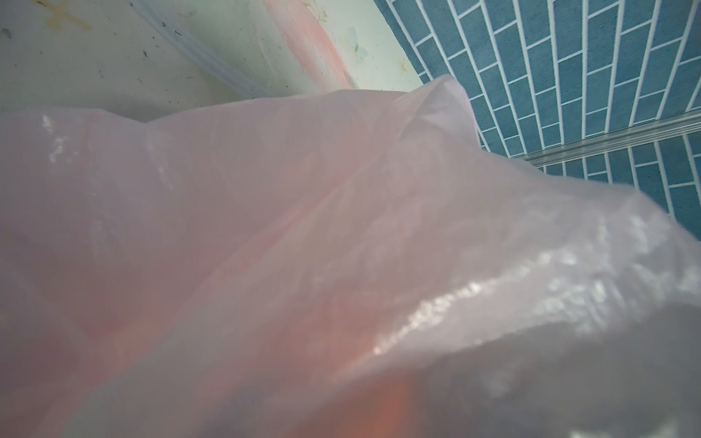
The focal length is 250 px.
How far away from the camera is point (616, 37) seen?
43.6 centimetres

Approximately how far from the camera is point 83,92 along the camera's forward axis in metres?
0.150

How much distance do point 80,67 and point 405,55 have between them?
50.3 cm

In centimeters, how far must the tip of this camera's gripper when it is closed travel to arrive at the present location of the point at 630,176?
91.1

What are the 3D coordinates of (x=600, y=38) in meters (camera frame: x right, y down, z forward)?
(0.464, -0.337, 0.441)

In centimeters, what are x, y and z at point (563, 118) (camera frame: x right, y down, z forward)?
(55.4, -28.4, 61.1)

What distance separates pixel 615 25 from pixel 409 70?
338mm

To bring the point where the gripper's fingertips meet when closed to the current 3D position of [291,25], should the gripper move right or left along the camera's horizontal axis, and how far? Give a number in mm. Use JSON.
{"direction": "left", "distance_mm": 54}

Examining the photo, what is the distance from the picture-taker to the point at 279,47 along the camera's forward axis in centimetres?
25.9

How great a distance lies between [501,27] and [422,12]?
0.145m

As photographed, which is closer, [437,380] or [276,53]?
[437,380]

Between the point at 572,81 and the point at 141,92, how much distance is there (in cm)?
75.1

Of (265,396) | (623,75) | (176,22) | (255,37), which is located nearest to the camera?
(265,396)

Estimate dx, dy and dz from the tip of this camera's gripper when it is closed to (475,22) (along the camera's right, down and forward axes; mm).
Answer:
(245, -418, 351)

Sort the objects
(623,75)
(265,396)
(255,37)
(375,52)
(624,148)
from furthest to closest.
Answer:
(624,148) → (623,75) → (375,52) → (255,37) → (265,396)

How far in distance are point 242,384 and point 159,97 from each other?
0.650 feet

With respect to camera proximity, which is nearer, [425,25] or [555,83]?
[425,25]

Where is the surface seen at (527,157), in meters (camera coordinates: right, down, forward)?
(0.574, -0.236, 0.753)

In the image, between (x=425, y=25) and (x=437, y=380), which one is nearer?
(x=437, y=380)

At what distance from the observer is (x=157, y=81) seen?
0.178 metres

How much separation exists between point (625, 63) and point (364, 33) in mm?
517

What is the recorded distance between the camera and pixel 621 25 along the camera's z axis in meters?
0.419

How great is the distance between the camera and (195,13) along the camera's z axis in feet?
0.656

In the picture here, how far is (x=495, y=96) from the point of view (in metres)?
0.576

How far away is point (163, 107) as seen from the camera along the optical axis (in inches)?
7.04

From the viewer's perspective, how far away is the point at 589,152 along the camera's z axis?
665 mm

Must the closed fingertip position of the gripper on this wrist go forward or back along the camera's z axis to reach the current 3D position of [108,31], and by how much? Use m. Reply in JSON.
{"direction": "forward", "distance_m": 0.066}
